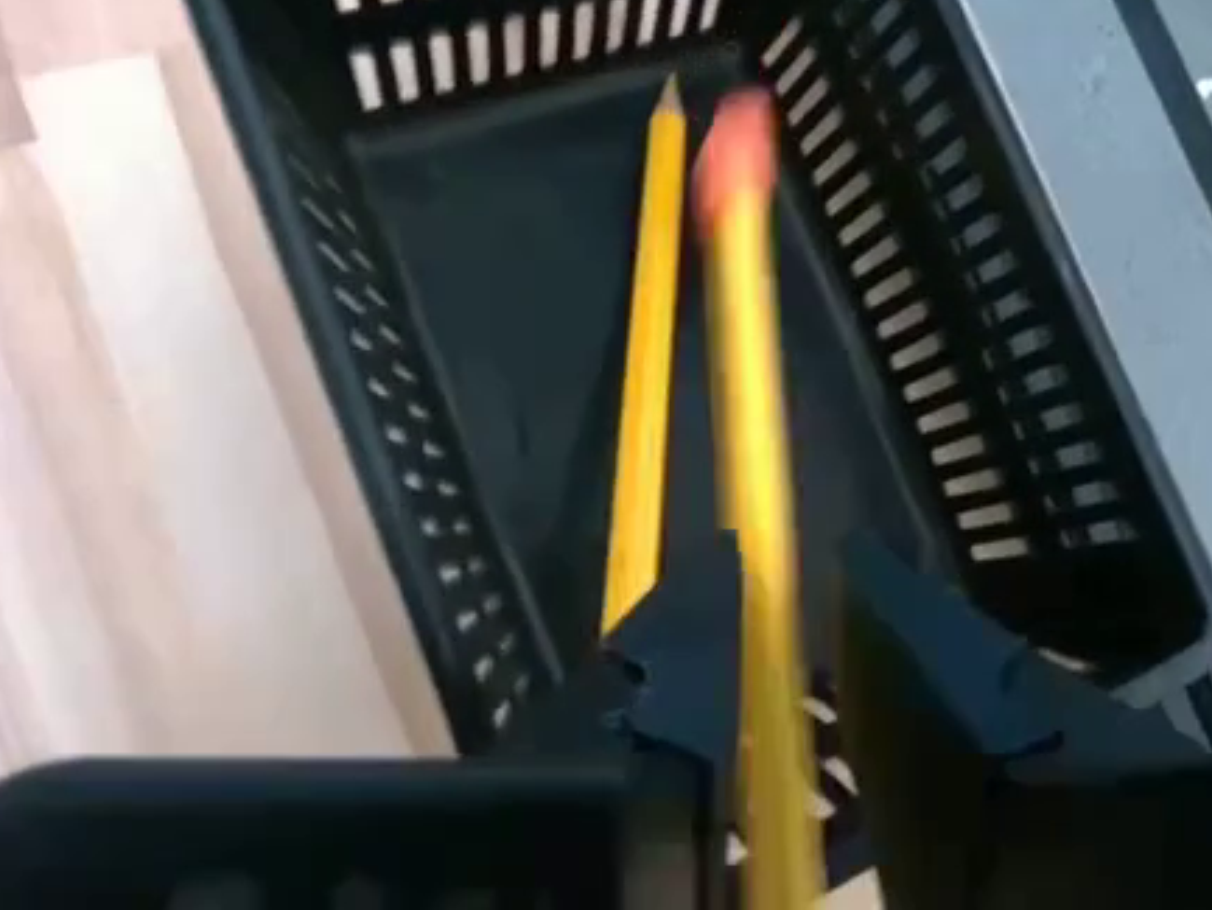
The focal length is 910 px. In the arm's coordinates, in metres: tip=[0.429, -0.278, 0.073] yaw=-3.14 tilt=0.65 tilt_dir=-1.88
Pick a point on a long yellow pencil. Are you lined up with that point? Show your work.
Long yellow pencil: at (636, 530)
Where the gripper would land, going straight down: (684, 597)
Gap right in the picture ≈ -0.016 m
Gap up in the picture ≈ 0.007 m
Picture right, in the arm's axes = (cos(yaw), sin(yaw)) = (cos(-3.14), sin(-3.14)) = (-1.000, -0.002)
Picture up, in the arm's axes = (-sin(yaw), cos(yaw)) = (0.002, -1.000)
Move = gap right · picture right + gap up · picture up = -0.016 · (-1.000, -0.002) + 0.007 · (0.002, -1.000) = (0.016, -0.007) m
New position = tip + move = (0.429, -0.278) + (0.016, -0.007) = (0.445, -0.285) m
Length of the move = √(0.016² + (-0.007)²) = 0.017 m
Lined up (within 0.02 m)? 0.017 < 0.02, so yes
